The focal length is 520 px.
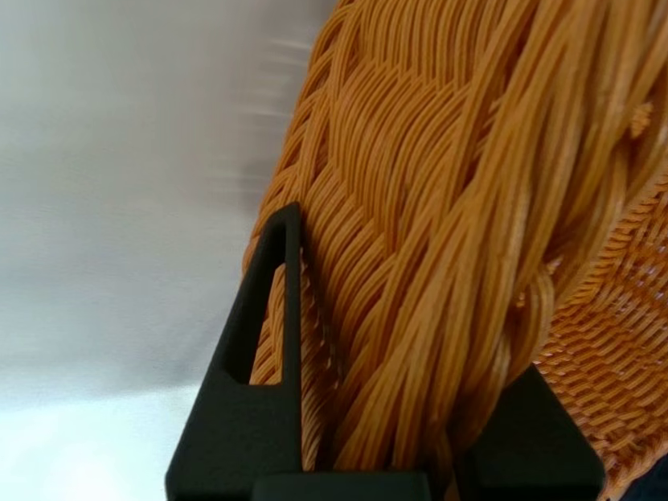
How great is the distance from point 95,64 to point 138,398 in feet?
0.45

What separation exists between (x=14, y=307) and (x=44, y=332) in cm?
1.5

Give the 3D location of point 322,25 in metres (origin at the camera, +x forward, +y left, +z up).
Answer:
(0.140, 0.003, 0.061)

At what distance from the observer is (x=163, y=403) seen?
21.7 centimetres

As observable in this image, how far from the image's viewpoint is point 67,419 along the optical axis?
197 mm

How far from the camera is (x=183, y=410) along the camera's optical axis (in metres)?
0.23

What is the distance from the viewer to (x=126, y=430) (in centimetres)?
21.8

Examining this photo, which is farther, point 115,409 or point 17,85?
point 115,409

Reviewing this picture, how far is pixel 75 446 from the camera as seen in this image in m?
0.21

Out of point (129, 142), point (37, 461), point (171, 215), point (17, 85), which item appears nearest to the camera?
point (17, 85)

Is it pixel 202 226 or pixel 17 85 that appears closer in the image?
pixel 17 85

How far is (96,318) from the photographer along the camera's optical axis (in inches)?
6.72

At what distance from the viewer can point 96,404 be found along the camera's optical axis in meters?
0.20

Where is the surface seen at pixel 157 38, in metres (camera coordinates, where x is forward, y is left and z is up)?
(0.123, 0.043, 0.051)

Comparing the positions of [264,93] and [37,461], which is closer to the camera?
[264,93]

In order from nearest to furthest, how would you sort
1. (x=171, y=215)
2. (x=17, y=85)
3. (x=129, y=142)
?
1. (x=17, y=85)
2. (x=129, y=142)
3. (x=171, y=215)

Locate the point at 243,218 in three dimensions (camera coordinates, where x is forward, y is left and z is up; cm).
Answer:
(17.1, 3.0, 1.1)

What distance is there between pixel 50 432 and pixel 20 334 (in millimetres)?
57

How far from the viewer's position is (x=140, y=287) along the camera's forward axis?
0.560 feet

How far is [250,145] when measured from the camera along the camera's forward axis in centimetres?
15.4

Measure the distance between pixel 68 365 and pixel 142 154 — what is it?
8.7 centimetres

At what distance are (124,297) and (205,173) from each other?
53 mm
